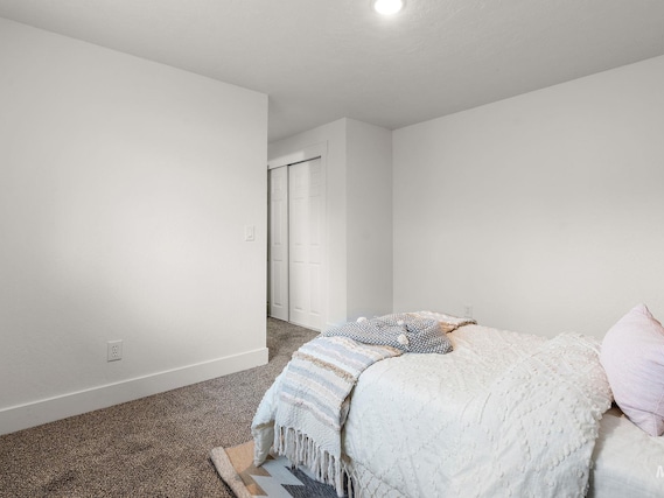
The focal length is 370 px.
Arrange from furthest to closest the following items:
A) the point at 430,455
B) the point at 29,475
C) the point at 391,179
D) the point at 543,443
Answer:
the point at 391,179
the point at 29,475
the point at 430,455
the point at 543,443

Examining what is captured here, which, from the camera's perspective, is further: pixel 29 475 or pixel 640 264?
pixel 640 264

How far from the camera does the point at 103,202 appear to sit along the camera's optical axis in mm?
2476

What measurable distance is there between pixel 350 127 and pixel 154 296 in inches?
99.3

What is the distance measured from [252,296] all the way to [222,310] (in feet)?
0.92

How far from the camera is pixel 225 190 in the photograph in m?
3.02

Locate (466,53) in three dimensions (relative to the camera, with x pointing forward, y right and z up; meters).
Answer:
(2.51, 0.92, 1.34)

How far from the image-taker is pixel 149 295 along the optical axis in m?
2.67

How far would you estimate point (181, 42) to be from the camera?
2407 millimetres

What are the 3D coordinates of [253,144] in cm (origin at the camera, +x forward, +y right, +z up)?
(317, -66, 89)

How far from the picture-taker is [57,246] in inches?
91.2

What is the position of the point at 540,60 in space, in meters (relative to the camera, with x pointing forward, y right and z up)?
(2.61, 1.50, 1.35)

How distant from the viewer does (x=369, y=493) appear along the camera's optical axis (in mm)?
1391

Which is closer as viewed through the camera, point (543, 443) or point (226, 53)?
point (543, 443)

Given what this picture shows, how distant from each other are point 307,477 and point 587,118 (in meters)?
3.21

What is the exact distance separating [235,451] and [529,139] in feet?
10.8

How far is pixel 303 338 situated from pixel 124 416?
1949mm

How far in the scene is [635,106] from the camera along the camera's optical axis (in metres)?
2.65

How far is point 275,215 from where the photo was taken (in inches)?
198

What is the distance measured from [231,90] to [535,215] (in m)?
2.79

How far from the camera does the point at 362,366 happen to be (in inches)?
60.8

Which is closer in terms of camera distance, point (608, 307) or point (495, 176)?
point (608, 307)

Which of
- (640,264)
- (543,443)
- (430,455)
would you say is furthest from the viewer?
(640,264)
